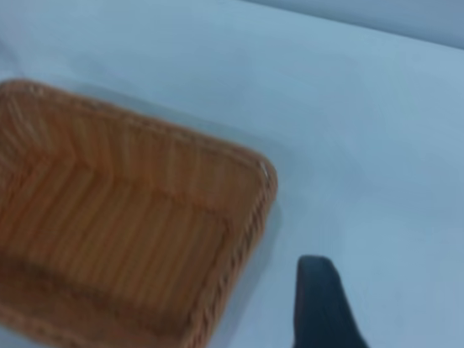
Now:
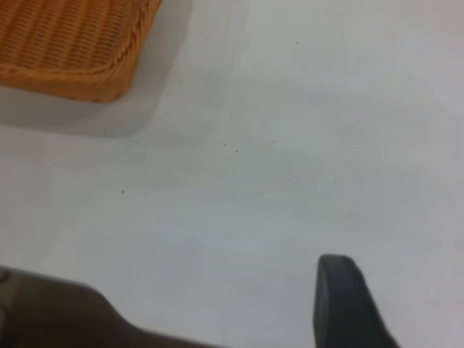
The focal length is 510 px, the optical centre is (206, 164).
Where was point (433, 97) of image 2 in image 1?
out of view
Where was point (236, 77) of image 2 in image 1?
hidden
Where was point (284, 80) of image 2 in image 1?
out of view
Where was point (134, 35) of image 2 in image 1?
[206, 321]
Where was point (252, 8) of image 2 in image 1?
[350, 241]
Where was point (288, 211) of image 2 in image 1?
out of view
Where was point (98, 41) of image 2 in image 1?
[173, 266]
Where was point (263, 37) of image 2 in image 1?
[360, 283]
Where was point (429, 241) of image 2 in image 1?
out of view
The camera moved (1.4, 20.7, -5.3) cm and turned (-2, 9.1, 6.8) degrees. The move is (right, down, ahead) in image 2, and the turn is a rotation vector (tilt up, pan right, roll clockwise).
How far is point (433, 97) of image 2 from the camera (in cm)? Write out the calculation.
Match in image 1: out of view, so can't triangulate
Estimated depth ≈ 48.7 cm
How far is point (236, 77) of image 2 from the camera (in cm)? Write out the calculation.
Match in image 1: hidden, so can't triangulate
Estimated depth ≈ 50.5 cm
